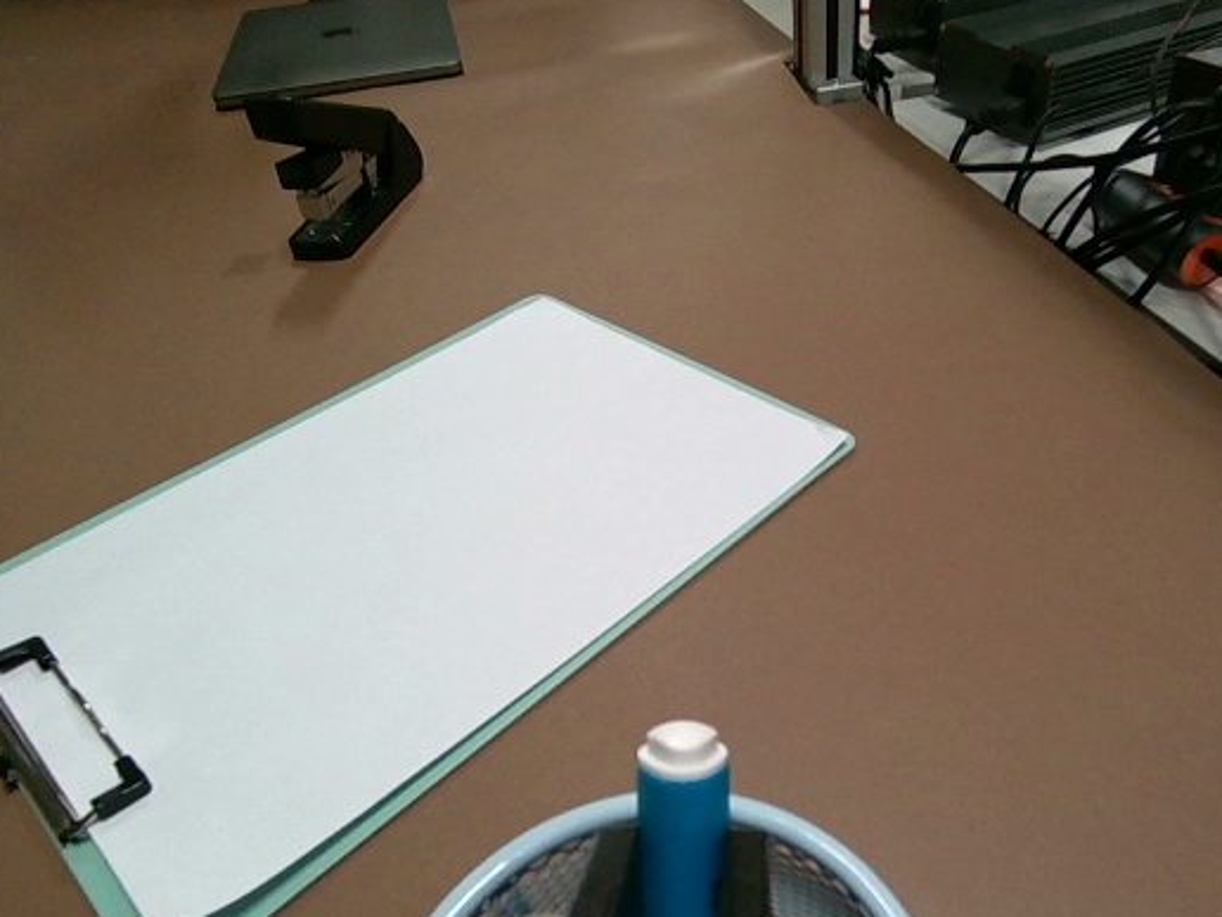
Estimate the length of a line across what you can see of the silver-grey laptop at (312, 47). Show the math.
Real size ≈ 21.6 cm
Endpoints: (225, 61), (454, 27)
Size in the image = √((454 − 225)² + (61 − 27)²) = 232 px
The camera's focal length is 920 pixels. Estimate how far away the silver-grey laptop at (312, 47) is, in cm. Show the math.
Depth = focal length × real size / size in the image = 920 × 21.6 / 232 = 85.7 cm
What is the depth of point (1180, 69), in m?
0.54
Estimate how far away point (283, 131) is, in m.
0.52
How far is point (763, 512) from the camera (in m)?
0.36
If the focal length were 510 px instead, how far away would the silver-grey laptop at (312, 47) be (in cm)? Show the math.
Depth = focal length × real size / size in the image = 510 × 21.6 / 232 = 47.5 cm
